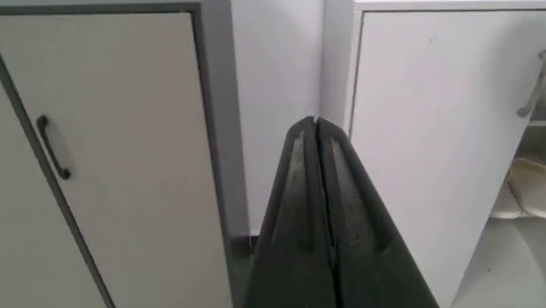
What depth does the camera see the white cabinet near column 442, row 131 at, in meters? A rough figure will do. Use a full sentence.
Measured from the camera, the white cabinet near column 442, row 131 is 0.52 meters away.

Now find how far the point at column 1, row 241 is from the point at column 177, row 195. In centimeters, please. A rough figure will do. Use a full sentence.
The straight-line distance between the point at column 177, row 195 and the point at column 1, row 241 is 32 centimeters.

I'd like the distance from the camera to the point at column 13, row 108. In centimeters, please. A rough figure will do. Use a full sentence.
In this image, the depth of the point at column 13, row 108 is roughly 51 centimeters.

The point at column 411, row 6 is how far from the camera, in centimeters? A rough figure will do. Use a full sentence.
From the viewpoint of this photo, the point at column 411, row 6 is 42 centimeters away.

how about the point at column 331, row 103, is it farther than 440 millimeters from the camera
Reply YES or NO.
YES

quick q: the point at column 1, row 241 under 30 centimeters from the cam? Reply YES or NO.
NO

